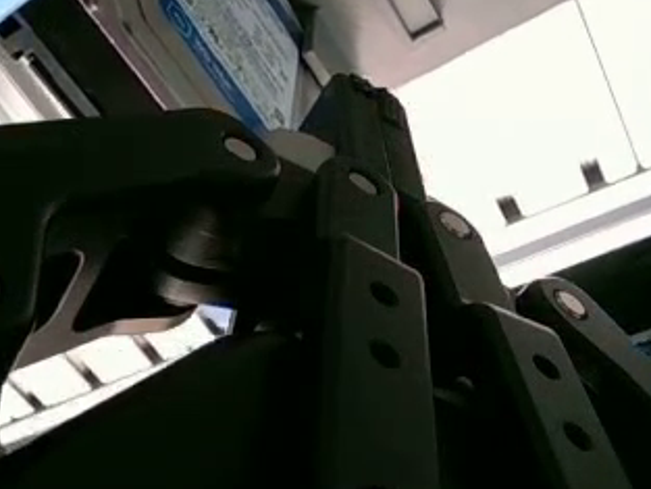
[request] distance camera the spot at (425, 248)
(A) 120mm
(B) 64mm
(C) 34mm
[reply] A
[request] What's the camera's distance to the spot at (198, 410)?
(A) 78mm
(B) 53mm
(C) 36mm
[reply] A
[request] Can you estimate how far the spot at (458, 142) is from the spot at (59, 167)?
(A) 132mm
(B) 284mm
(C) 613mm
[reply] B
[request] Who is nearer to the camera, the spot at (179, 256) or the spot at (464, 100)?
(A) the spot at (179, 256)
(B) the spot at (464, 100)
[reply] A
